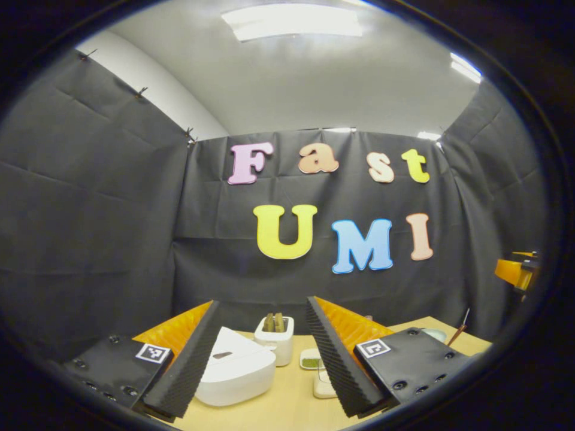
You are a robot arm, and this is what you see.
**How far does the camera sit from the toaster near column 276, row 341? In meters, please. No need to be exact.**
0.5 m, roughly.

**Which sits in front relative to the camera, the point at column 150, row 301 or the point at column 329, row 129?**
The point at column 150, row 301 is the nearer one.

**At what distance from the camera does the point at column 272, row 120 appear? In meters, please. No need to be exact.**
About 2.7 m from the camera.

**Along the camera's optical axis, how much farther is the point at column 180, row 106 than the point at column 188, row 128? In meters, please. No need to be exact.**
by 0.4 m

